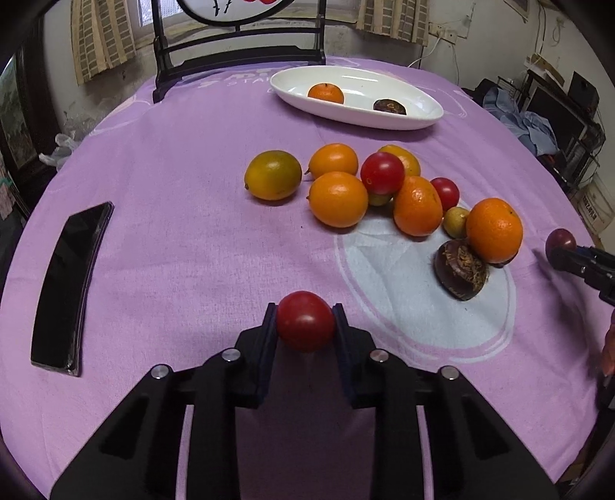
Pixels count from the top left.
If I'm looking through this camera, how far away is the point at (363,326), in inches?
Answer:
4.9
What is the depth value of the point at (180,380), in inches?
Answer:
2.7
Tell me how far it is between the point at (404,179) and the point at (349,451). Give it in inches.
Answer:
6.4
